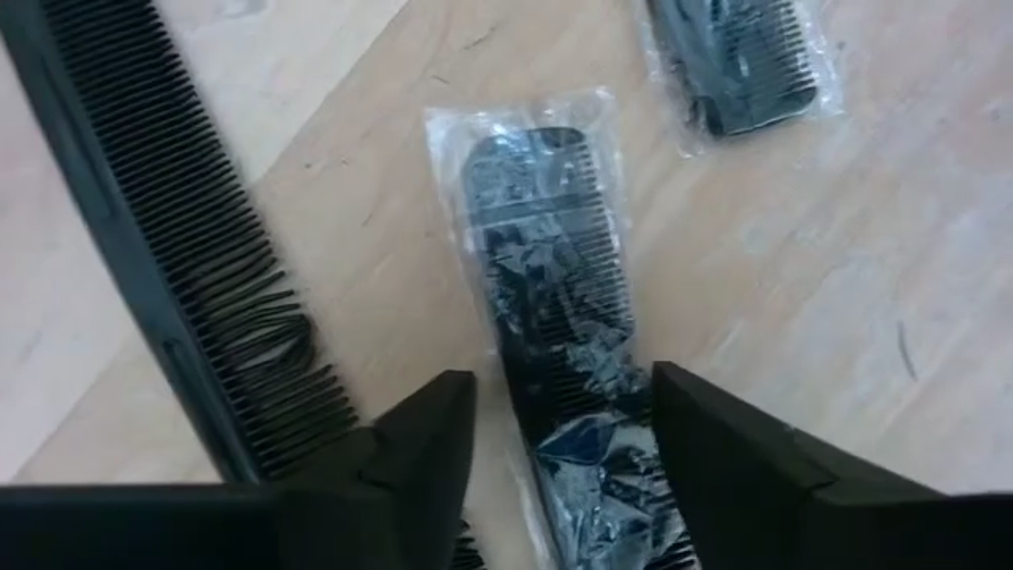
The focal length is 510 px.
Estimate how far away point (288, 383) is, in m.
0.097
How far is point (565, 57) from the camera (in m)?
0.092
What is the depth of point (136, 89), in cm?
9.0
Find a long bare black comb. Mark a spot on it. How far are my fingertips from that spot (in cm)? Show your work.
Where the fingertips would meet: pixel (558, 380), depth ~ 11.0 cm
Long bare black comb: pixel (174, 271), depth ~ 9.3 cm
Forward = object depth - fingertip depth = 9.3 - 11.0 = -1.7 cm
Right of the fingertips ~ -7.2 cm
Down from the fingertips ~ -2.3 cm
Straight-line distance = sqrt(forward**2 + right**2 + down**2) = sqrt((-1.7)**2 + (-7.2)**2 + (-2.3)**2) = 7.7 cm
